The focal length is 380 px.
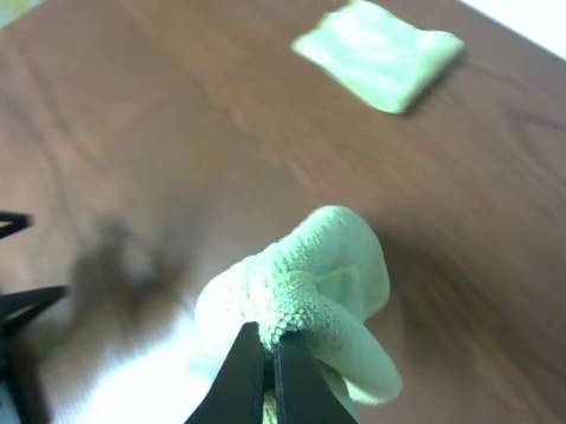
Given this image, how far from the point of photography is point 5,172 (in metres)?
0.535

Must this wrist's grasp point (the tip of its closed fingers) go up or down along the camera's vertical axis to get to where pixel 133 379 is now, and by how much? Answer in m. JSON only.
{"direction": "down", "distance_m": 0.145}

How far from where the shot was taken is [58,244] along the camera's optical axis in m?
0.477

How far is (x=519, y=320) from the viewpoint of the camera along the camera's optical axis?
375 mm

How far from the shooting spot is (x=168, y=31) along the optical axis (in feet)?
1.972

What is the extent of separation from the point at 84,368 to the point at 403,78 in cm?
49.0

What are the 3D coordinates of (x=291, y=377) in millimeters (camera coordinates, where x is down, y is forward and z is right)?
(30, 69, 2)

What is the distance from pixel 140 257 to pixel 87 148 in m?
0.196

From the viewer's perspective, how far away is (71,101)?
571 millimetres

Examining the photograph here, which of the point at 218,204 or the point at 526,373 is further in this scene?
the point at 218,204

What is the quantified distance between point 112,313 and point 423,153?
408mm

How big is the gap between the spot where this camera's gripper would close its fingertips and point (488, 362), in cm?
35.1

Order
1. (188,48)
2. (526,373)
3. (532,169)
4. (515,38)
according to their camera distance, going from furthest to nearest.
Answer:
(188,48)
(515,38)
(532,169)
(526,373)

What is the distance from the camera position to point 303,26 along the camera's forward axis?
22.18 inches

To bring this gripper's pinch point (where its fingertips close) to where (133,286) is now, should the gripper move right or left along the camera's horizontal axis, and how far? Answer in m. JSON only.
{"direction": "left", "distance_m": 0.170}

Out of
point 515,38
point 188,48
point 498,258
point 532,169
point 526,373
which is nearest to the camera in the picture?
point 526,373

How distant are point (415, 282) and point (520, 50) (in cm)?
33.4

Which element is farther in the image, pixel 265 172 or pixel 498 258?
pixel 265 172

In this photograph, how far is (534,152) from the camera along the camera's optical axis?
0.438 meters

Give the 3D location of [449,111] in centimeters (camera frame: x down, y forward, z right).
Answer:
(-12.2, 47.4, 20.2)

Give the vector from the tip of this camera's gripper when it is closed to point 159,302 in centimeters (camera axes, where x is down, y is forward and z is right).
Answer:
(6.8, 33.4, -13.5)

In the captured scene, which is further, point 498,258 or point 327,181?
point 327,181

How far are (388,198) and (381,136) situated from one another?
0.084 metres

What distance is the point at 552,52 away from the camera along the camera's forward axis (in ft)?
1.595

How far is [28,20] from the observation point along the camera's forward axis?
0.669 meters

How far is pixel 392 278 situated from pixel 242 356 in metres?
0.354

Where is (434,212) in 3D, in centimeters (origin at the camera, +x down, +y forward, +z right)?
(0.1, 42.8, 16.5)
